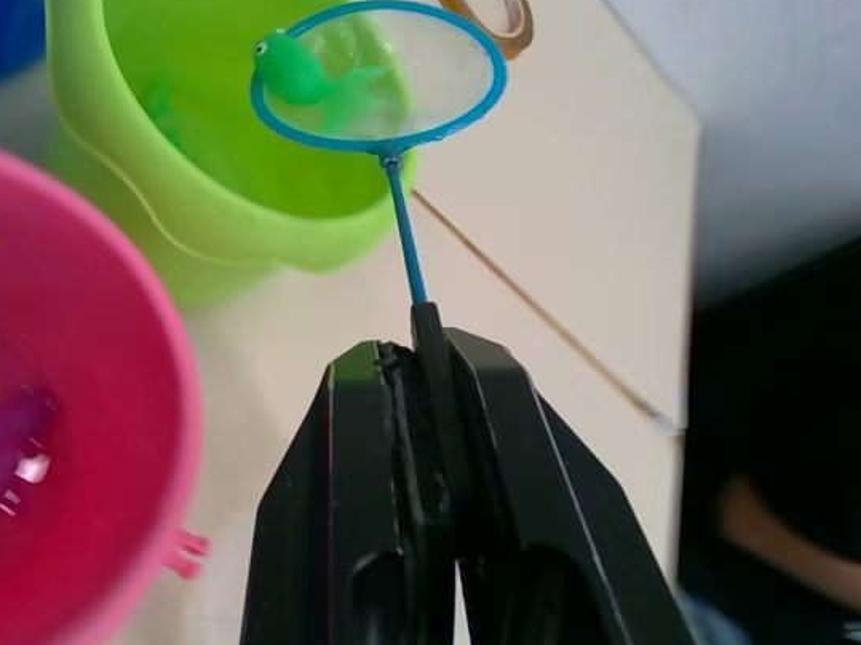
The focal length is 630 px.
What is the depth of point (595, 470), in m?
0.07
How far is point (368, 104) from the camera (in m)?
0.18
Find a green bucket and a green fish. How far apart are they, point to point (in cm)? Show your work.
Green bucket: at (235, 206), depth ~ 15.8 cm
Green fish: at (293, 74), depth ~ 17.6 cm
Offset across the image ~ 4.3 cm
Depth offset = 17.6 - 15.8 = 1.8 cm
Distance = sqrt(offset across the image**2 + depth offset**2) = sqrt(4.3**2 + 1.8**2) = 4.7 cm
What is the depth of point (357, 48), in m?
0.19
